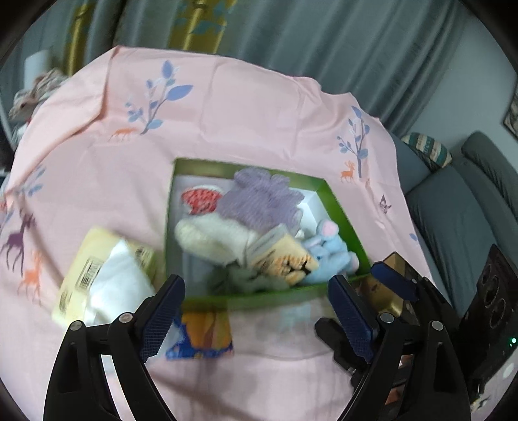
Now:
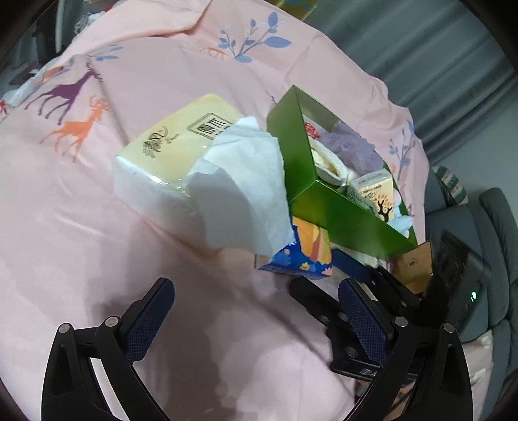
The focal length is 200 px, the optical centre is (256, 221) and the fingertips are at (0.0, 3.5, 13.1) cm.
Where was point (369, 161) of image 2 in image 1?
[271, 212]
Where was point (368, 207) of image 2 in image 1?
[252, 288]
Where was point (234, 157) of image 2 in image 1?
[106, 299]
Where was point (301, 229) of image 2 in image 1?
[192, 324]
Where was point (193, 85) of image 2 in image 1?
[100, 194]
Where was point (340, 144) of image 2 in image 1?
[231, 210]
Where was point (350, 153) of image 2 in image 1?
[242, 217]
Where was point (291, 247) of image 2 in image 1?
[181, 344]
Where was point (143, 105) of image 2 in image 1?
[65, 239]
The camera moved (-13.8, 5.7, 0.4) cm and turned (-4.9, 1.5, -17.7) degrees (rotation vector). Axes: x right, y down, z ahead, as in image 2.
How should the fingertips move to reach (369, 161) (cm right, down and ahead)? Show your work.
Same point in image 1: (271, 212)
Lens distortion: too large to triangulate
Depth ≈ 22.3 cm
Right of the camera ≈ 14.7 cm
Down from the camera ≈ -7.8 cm
Offset = (right, down, depth) − fingertips = (14.7, -7.8, 22.3) − (0.0, 3.5, 13.1) = (14.7, -11.3, 9.2) cm
Would the fingertips close on that exact spot? no
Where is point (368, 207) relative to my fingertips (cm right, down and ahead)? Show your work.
Same point in image 1: (252, 288)
Lens distortion: too large to triangulate
Depth ≈ 18.1 cm
Right of the camera ≈ 11.3 cm
Down from the camera ≈ -1.4 cm
Offset = (right, down, depth) − fingertips = (11.3, -1.4, 18.1) − (0.0, 3.5, 13.1) = (11.3, -4.9, 5.0) cm
Would the fingertips close on that exact spot? no
